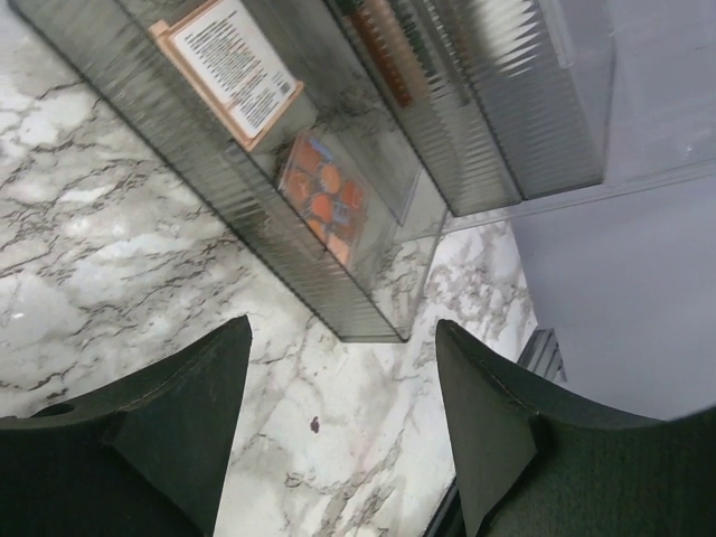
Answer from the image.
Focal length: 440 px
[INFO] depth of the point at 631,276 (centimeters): 58.9
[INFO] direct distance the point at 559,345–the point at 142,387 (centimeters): 69.1
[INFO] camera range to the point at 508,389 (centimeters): 8.5
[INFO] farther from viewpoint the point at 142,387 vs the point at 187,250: point at 187,250
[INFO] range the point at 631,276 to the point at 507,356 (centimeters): 22.1
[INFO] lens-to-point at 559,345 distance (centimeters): 67.6
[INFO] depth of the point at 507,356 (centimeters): 52.9
